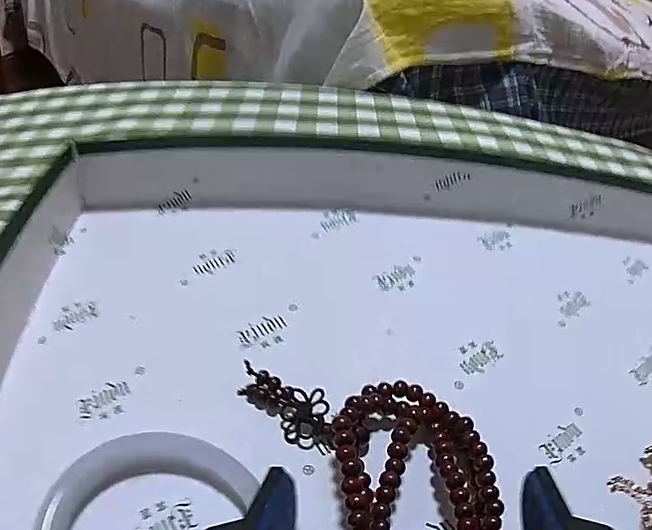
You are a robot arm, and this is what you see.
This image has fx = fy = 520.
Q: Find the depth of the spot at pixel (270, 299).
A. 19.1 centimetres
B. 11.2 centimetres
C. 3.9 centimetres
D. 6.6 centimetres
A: A
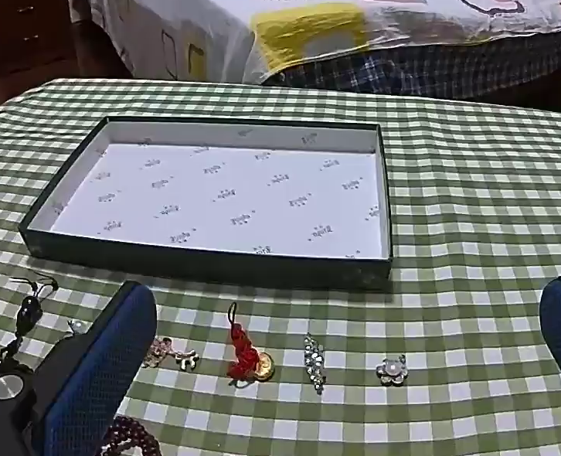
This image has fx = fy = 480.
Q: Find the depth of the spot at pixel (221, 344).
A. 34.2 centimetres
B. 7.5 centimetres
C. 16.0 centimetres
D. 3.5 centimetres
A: A
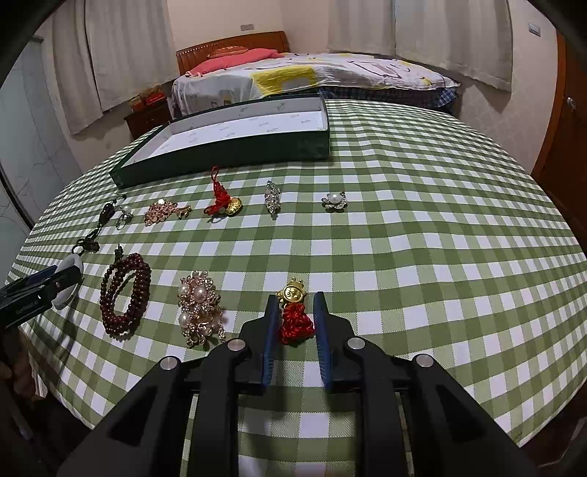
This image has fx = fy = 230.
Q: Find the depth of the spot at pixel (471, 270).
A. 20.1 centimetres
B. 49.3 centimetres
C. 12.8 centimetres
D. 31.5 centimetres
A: C
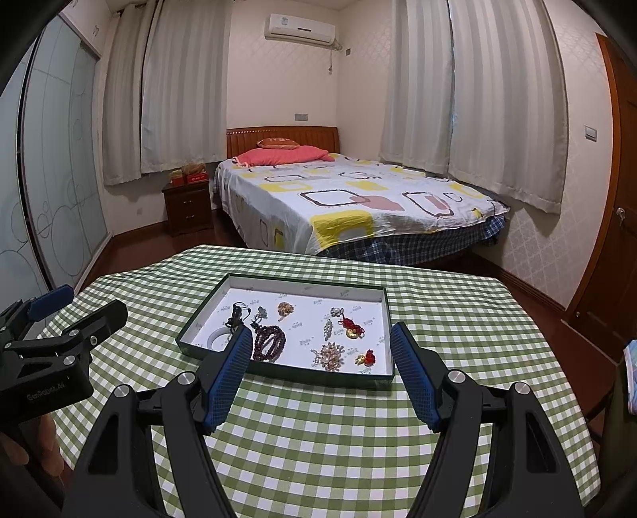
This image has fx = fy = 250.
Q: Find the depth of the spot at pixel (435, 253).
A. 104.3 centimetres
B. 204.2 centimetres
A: A
